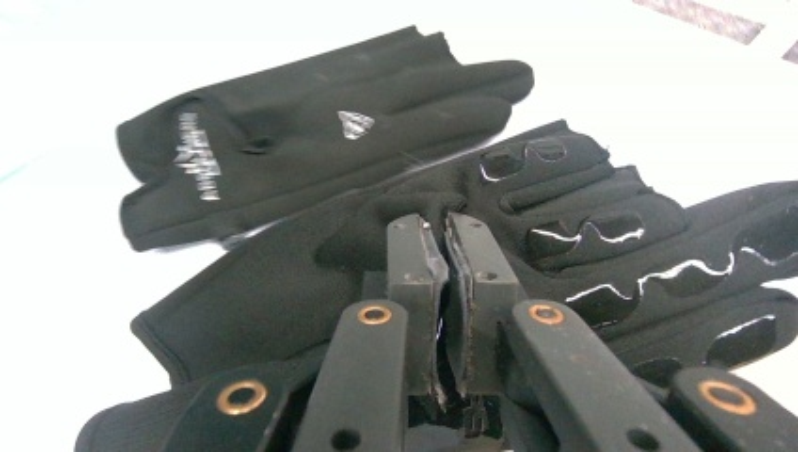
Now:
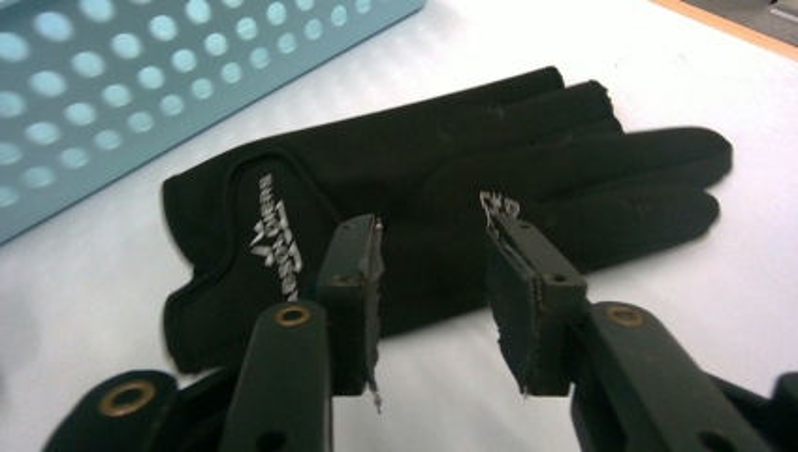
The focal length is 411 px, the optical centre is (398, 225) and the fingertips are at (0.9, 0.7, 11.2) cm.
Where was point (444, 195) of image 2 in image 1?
[317, 116]
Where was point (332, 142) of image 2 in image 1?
[240, 87]
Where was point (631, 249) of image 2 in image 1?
[445, 141]
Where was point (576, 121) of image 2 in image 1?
[423, 59]
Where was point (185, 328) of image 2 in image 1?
[135, 218]
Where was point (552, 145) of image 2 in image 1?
[399, 77]
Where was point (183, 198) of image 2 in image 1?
[131, 136]
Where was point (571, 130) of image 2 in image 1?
[418, 67]
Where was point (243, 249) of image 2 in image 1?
[174, 165]
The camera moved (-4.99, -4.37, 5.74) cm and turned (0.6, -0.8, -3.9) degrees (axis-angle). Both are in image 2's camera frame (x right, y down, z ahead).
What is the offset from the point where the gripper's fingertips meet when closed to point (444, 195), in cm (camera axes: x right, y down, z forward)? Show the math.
Same point in image 1: (317, 116)
Lens distortion: small
Without the rotation = (317, 116) rotated by (-0.6, 0.8, 3.9) degrees = (331, 116)
Disparity in x = 331 - 444 = -113 px
Pixels from centre = 331 - 398 = -67 px
Depth = (focal length × move right - pixels from centre × move ahead) / disparity = (411 × (-4.99) - (-67) × 5.74) / (-113) = (-2050.89 - (-384.58)) / (-113) = -1666.31 / (-113) = 14.7 cm
Right of the camera = (x - centre x) × depth / focal length = (444 - 398) × 14.7 / 411 = 1.6 cm
Down from the camera = (y - centre y) × depth / focal length = (195 - 225) × 14.7 / 411 = -1.1 cm
Offset = (right, down, depth) - fingertips = (1.6, -1.1, 14.7) - (0.9, 0.7, 11.2) = (0.7, -1.8, 3.5) cm
Between the fingers? no
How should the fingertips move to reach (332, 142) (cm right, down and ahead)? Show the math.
Same point in image 1: (240, 87)
Lens distortion: small
Without the rotation = (240, 87) rotated by (-0.6, 0.8, 3.9) degrees = (257, 82)
Disparity in x = 257 - 332 = -75 px
Pixels from centre = 257 - 398 = -141 px
Depth = (focal length × move right - pixels from centre × move ahead) / disparity = (411 × (-4.99) - (-141) × 5.74) / (-75) = (-2050.89 - (-809.34)) / (-75) = -1241.55 / (-75) = 16.6 cm
Right of the camera = (x - centre x) × depth / focal length = (332 - 398) × 16.6 / 411 = -2.7 cm
Down from the camera = (y - centre y) × depth / focal length = (142 - 225) × 16.6 / 411 = -3.4 cm
Offset = (right, down, depth) - fingertips = (-2.7, -3.4, 16.6) - (0.9, 0.7, 11.2) = (-3.6, -4.1, 5.4) cm
Between the fingers? no
